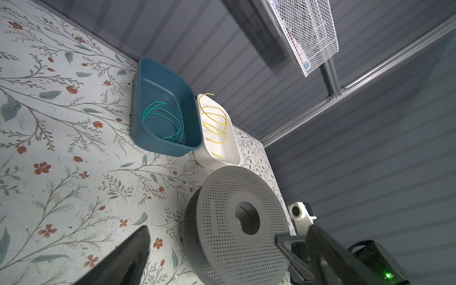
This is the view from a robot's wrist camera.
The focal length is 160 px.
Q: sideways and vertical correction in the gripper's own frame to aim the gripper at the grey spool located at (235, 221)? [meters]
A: 0.014 right, 0.147 down
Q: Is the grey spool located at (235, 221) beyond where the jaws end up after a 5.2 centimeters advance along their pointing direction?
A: yes
